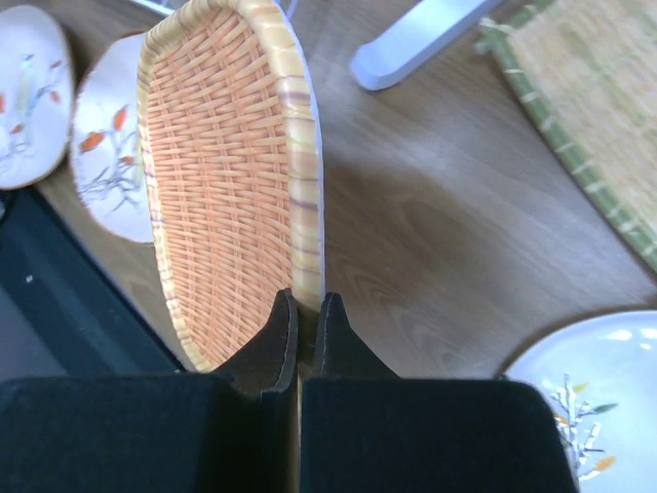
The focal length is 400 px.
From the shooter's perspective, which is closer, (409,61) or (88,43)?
(409,61)

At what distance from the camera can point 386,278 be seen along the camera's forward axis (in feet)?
1.023

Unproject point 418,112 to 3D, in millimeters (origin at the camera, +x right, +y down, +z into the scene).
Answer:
(64, -101, 297)

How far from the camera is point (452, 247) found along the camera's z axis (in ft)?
0.957

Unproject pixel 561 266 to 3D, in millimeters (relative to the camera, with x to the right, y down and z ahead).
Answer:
(152, 12, 265)

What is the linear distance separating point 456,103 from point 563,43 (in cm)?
7.1

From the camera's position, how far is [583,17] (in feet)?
0.808

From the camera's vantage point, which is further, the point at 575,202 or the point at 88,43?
the point at 88,43

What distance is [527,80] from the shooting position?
0.253 m

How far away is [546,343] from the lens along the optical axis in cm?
26.1

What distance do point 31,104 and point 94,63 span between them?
131 mm

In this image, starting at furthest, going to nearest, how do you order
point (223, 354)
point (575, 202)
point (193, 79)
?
point (575, 202), point (223, 354), point (193, 79)

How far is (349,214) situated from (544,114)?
0.150 meters

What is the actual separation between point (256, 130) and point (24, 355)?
1.680 feet

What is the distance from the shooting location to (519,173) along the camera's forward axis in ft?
0.894

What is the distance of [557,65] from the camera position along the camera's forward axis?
25.1 centimetres

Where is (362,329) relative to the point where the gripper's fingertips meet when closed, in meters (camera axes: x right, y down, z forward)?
(0.031, 0.044, 0.172)

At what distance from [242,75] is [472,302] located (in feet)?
0.709

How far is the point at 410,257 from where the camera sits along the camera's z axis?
304 mm

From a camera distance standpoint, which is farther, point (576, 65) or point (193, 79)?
point (576, 65)

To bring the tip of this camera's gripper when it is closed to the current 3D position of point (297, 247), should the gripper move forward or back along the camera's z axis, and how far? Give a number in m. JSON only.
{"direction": "back", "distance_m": 0.023}

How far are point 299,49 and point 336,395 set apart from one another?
113 mm

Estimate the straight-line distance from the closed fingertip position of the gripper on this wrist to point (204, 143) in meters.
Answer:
0.111

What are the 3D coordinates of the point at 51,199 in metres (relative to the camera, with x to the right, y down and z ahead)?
(-0.326, -0.057, 0.465)

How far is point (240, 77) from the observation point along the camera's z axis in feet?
0.528

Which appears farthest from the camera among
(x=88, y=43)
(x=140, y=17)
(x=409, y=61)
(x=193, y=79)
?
(x=88, y=43)

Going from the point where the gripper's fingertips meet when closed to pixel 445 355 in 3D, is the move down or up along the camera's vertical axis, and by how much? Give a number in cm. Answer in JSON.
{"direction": "down", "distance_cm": 5.9}
